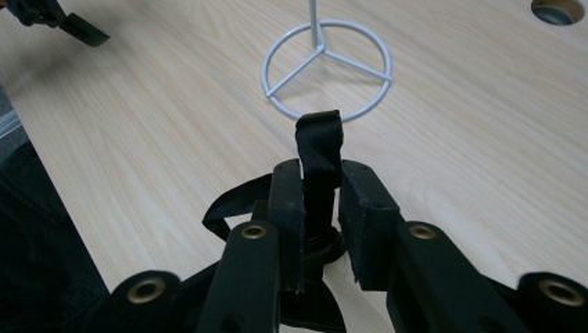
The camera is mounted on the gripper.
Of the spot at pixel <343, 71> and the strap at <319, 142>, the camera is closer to the strap at <319, 142>.
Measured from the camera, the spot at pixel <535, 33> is 307 millimetres away.
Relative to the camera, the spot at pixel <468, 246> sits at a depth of 235 millimetres.
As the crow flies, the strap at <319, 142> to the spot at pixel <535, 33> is 344 millimetres.
